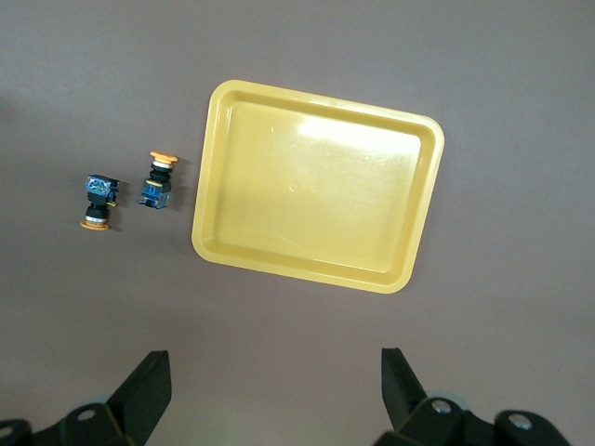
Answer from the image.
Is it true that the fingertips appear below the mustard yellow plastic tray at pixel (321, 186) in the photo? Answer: yes
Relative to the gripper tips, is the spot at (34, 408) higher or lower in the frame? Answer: lower
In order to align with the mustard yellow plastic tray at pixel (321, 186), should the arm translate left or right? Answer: right
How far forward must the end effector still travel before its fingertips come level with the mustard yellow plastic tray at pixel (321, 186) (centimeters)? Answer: 38.8 centimeters
